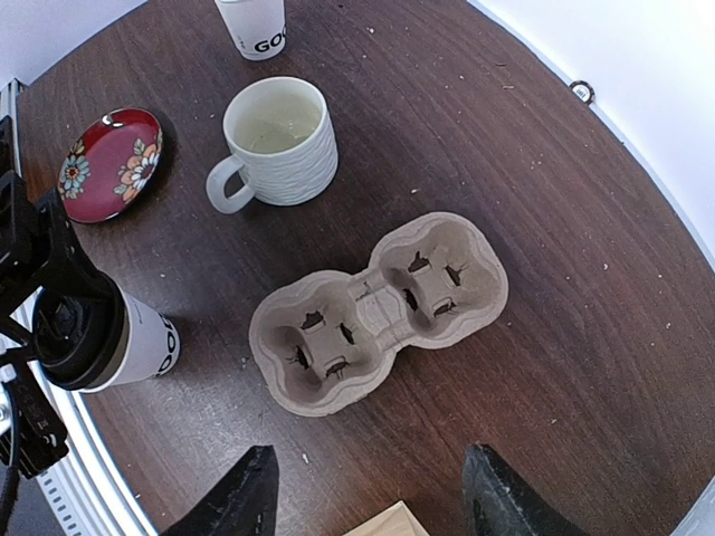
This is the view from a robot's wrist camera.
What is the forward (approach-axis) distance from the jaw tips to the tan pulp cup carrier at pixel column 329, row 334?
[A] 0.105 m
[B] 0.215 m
B
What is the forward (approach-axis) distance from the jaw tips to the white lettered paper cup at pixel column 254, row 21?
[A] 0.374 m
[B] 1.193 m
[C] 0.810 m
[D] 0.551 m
A
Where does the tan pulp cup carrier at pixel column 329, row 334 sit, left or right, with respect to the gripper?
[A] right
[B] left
B
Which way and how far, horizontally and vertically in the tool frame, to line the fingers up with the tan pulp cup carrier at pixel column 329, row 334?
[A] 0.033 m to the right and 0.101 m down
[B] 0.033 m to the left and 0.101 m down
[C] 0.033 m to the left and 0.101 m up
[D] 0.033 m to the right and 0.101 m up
B
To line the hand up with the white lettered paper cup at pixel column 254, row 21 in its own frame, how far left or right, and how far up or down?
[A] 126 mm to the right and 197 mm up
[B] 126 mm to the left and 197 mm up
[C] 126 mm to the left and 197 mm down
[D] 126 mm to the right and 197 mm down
B
